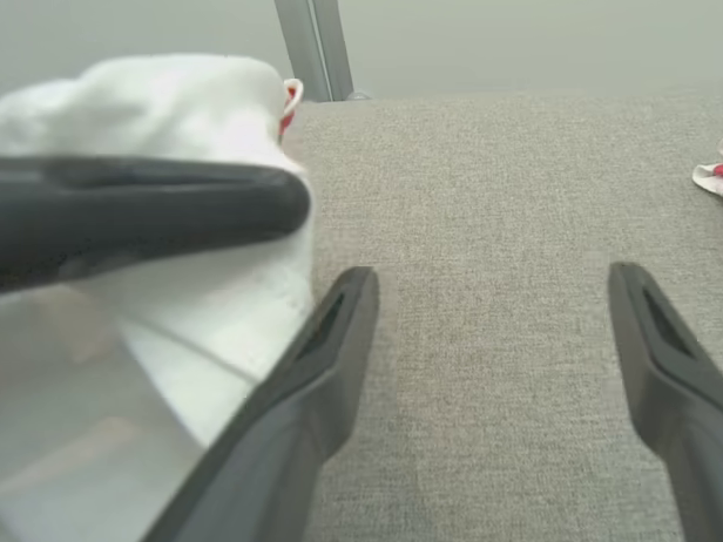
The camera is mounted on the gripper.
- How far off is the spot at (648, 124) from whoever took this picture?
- 0.342 m
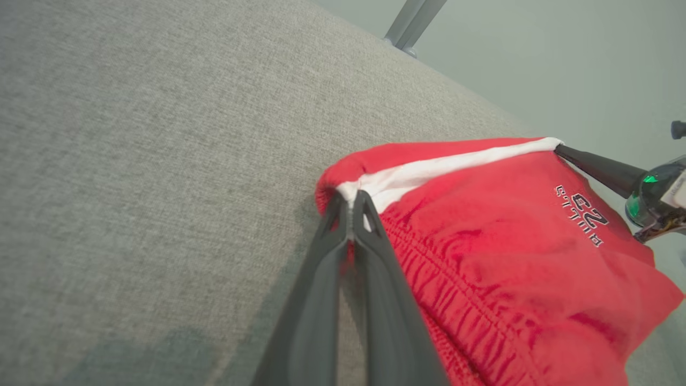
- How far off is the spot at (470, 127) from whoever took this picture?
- 0.226 m
